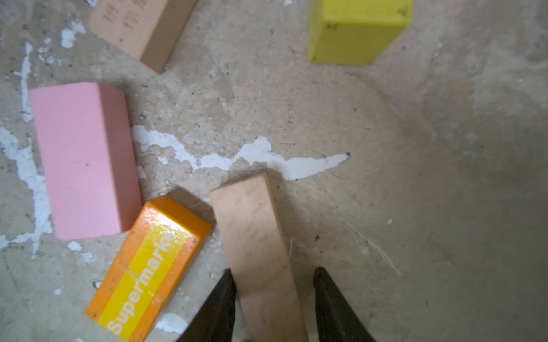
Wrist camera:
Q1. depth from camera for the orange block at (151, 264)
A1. 8 centimetres.

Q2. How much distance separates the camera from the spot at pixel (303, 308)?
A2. 10 centimetres.

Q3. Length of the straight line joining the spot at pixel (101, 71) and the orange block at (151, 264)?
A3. 9 centimetres.

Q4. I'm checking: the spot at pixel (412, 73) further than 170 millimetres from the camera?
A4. No.

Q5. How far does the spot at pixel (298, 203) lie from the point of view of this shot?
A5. 10 centimetres.

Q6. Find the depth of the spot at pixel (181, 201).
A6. 10 centimetres.

